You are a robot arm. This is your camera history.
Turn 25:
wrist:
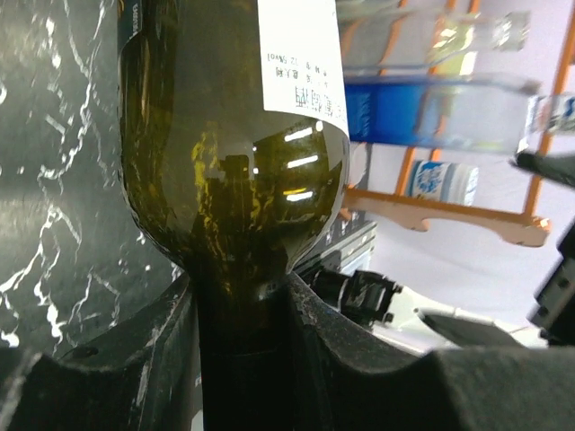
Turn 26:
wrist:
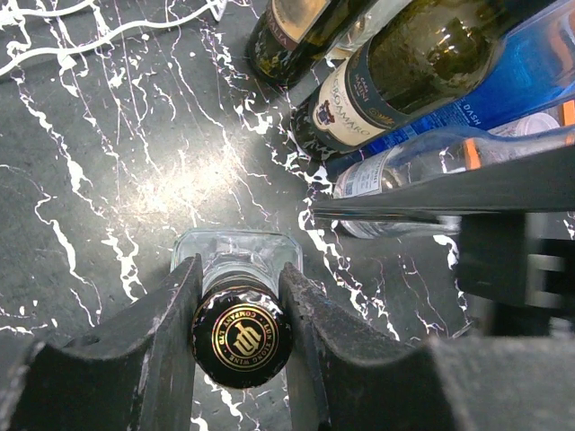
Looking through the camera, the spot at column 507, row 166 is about 149mm away.
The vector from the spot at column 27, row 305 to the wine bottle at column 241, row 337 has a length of 298mm.
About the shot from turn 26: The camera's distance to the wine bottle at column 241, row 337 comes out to 107mm.
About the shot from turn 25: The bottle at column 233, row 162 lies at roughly 99mm from the camera.
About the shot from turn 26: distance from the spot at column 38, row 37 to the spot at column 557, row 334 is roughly 436mm
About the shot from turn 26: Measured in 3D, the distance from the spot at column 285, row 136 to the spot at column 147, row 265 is 197mm.
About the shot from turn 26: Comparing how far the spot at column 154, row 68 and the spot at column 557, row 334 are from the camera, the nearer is the spot at column 557, row 334.
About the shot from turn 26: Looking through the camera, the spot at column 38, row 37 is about 337mm away.
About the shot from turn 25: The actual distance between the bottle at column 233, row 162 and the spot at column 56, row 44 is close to 243mm.
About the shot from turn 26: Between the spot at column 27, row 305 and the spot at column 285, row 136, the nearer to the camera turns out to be the spot at column 27, row 305.
